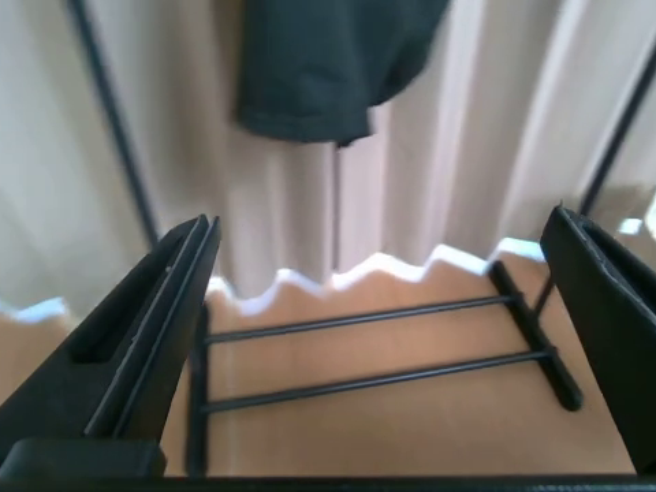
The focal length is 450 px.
front-most of the spot at pixel (272, 446), the spot at pixel (470, 174): the spot at pixel (272, 446)
camera-to-spot at pixel (391, 253) distance: 120.0 centimeters
the spot at pixel (118, 219) camera depth: 97.9 centimeters
closest between the spot at pixel (453, 271) and the spot at pixel (407, 133): the spot at pixel (407, 133)
